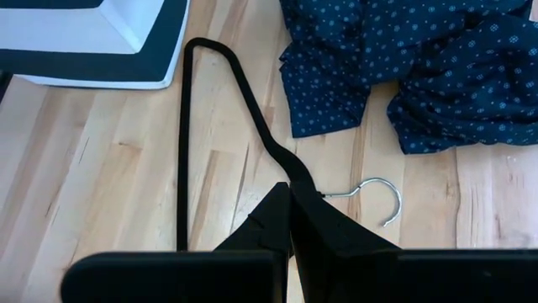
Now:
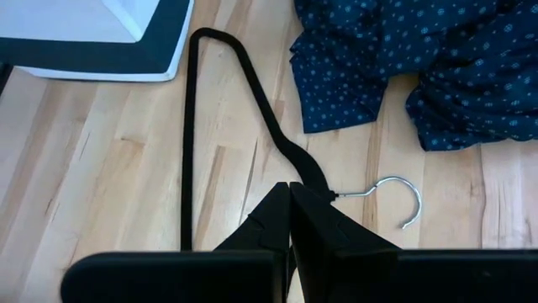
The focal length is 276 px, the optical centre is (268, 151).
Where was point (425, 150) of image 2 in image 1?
[405, 153]
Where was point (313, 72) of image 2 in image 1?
[301, 80]
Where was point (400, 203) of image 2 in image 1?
[382, 202]
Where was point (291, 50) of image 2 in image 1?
[280, 59]
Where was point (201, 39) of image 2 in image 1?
[195, 48]
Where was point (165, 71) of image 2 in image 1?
[161, 79]
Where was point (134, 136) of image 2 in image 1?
[131, 141]
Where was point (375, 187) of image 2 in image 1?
[359, 188]
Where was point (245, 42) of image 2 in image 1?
[237, 51]
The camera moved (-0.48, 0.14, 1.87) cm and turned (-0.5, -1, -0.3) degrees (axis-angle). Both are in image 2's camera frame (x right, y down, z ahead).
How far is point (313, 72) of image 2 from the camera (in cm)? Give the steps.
Same point in image 1: (301, 80)
Lens distortion: small
Without the rotation = (301, 80) rotated by (0.5, 1, 0.3) degrees = (306, 77)
Shift in x = 306 − 313 = -7 px, too small to triangulate
Estimated depth ≈ 31.6 cm
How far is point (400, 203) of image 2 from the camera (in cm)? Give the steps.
Same point in image 1: (382, 202)
Lens distortion: small
Without the rotation = (382, 202) rotated by (0.5, 1, 0.3) degrees = (387, 200)
Shift in x = 387 − 400 = -13 px
Pixels from centre = 387 − 268 = 119 px
Depth = (focal length × move right − pixels from centre × move ahead) ÷ shift = (276 × (-0.48) − 119 × 1.87) ÷ (-13) = (-132.48 − 222.53) ÷ (-13) = -355.01 ÷ (-13) = 27.3 cm
